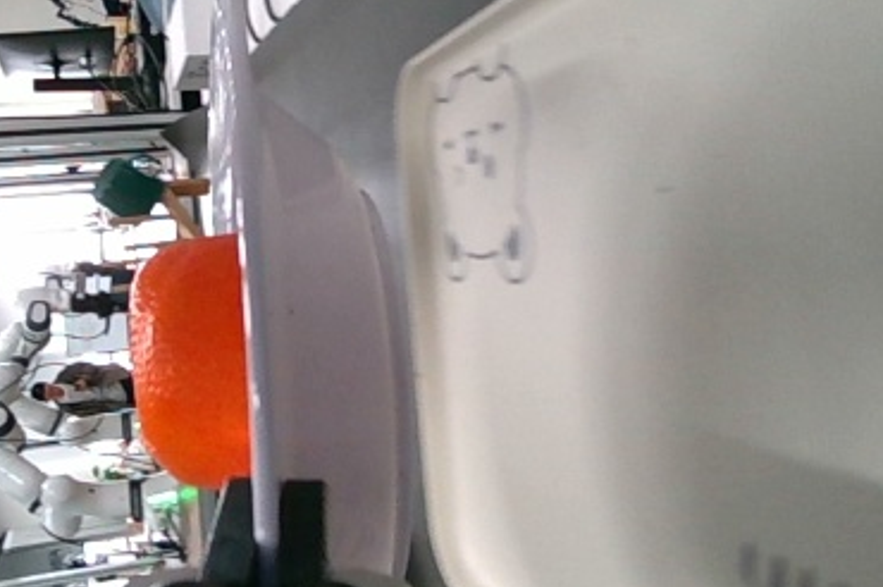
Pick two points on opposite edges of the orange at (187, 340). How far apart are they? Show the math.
Actual size ≈ 6.0 cm
Edge pixels: (179, 241), (200, 486)
Size in the image = sqrt((200 - 179)^2 + (486 - 241)^2) = 246 px
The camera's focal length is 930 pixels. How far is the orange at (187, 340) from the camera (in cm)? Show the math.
Depth = focal length * actual size / size in the image = 930 * 6.0 / 246 = 22.7 cm
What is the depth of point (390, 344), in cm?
17.7
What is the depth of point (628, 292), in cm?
29.7
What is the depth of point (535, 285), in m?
0.36
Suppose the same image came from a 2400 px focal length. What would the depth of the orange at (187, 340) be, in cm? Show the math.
Depth = focal length * actual size / size in the image = 2400 * 6.0 / 246 = 58.5 cm
